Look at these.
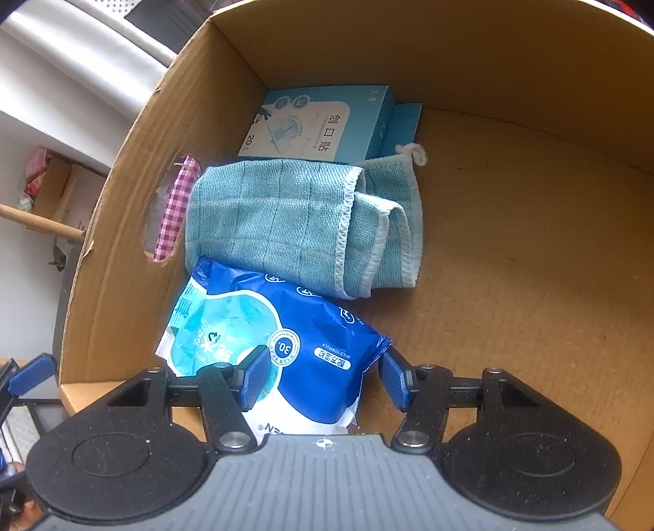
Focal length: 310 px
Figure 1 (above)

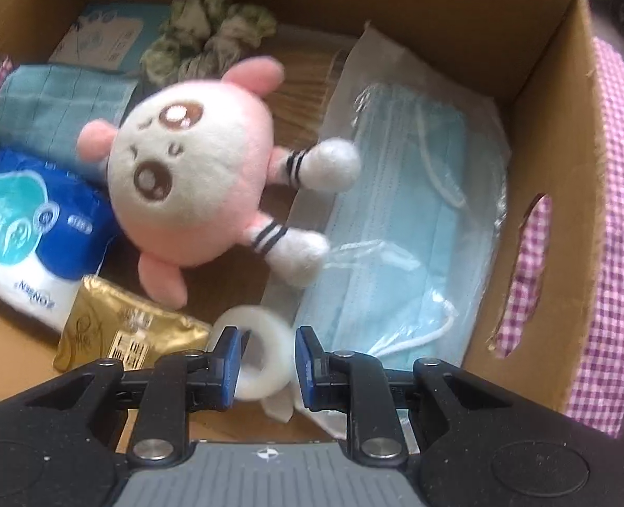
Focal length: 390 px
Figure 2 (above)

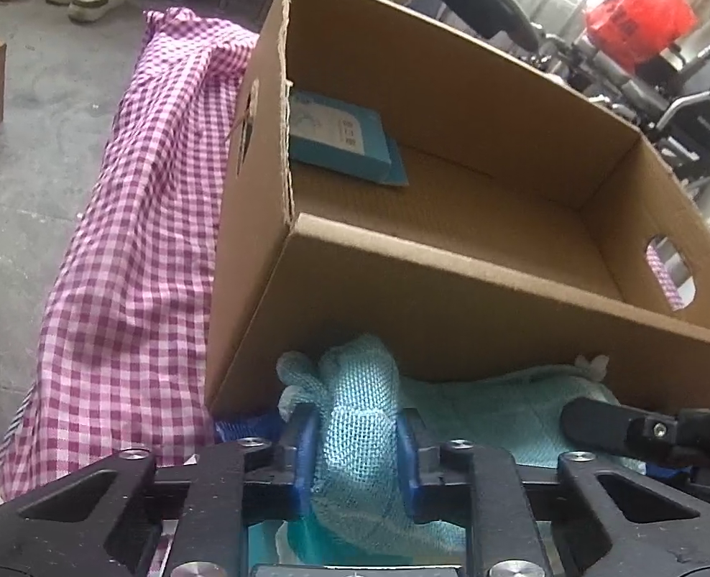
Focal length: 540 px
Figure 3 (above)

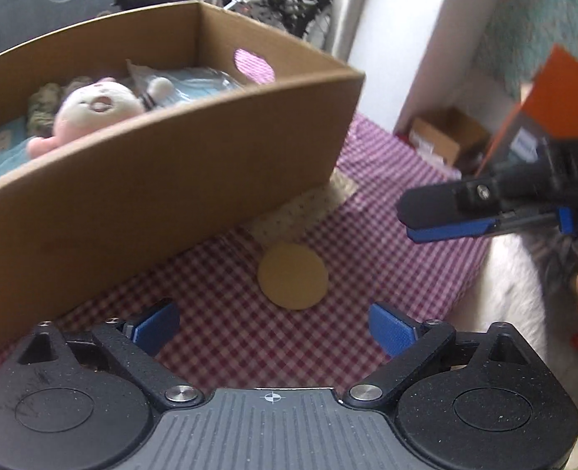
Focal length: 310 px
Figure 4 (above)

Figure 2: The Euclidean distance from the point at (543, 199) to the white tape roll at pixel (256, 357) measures 155 mm.
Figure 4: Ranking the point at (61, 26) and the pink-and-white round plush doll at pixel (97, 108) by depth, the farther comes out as the point at (61, 26).
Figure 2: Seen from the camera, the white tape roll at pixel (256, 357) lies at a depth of 186 mm.
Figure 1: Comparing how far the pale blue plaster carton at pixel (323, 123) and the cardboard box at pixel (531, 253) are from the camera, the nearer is the cardboard box.
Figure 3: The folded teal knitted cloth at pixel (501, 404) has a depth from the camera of 202 mm.
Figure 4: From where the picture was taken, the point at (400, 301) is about 218 mm away.
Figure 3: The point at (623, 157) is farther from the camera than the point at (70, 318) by 252 mm.
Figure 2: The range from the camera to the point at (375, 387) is 89 mm.
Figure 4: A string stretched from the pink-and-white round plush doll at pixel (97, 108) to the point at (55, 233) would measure 119 mm.
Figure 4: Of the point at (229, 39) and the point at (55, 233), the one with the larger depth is the point at (229, 39).
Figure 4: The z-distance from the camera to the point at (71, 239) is 130 mm.
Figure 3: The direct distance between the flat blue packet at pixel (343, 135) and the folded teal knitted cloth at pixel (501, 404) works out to 230 mm.
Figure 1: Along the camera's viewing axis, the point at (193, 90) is 166 mm out.
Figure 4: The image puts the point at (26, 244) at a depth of 111 mm.
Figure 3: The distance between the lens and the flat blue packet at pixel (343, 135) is 363 mm.
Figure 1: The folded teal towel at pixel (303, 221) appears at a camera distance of 173 mm.
